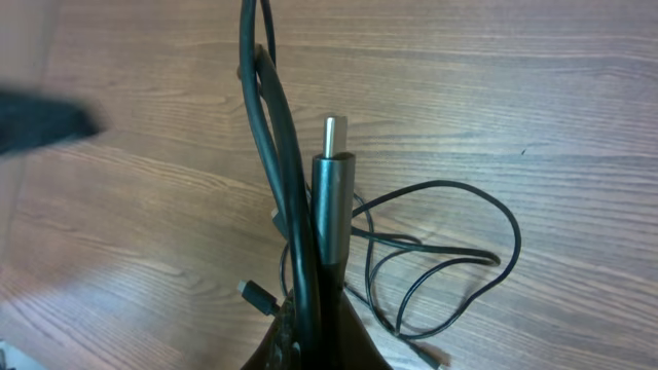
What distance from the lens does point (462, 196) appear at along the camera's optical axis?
0.40 m

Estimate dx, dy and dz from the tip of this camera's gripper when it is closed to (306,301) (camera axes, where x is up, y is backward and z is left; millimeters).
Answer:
(8, 20, 4)

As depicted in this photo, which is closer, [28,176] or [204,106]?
[204,106]

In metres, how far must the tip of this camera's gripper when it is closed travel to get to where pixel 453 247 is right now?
0.34

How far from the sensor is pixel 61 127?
0.251 ft

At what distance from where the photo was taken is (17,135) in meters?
0.08

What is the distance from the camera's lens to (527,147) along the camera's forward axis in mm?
374

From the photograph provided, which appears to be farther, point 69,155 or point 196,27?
point 69,155

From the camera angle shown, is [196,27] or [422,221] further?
[196,27]

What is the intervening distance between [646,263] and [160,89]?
698mm

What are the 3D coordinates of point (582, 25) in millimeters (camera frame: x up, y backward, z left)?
(175, -365, -283)

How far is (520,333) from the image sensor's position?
363mm

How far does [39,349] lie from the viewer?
636 mm

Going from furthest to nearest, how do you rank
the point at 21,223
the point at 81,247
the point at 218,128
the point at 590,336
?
1. the point at 21,223
2. the point at 81,247
3. the point at 218,128
4. the point at 590,336

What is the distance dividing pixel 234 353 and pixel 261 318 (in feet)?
0.23

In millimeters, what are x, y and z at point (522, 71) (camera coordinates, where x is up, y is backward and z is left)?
(129, -382, -227)

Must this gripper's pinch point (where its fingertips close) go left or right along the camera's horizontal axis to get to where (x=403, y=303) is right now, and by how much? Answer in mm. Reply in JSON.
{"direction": "right", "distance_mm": 95}

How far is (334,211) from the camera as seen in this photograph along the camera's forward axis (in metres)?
0.08

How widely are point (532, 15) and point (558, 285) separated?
1.001 feet

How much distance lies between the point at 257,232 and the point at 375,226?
0.17 meters

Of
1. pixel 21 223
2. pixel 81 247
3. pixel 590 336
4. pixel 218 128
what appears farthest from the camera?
pixel 21 223

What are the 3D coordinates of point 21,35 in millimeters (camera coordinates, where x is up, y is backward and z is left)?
(297, -666, 613)

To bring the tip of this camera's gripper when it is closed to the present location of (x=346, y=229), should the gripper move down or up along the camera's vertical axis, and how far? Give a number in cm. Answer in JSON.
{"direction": "up", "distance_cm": 2.3}

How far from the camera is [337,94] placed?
0.46m

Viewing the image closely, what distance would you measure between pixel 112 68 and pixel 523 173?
70.6cm

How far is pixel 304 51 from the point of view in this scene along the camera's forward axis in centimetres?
48.4

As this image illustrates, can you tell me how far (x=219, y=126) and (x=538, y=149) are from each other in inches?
17.22
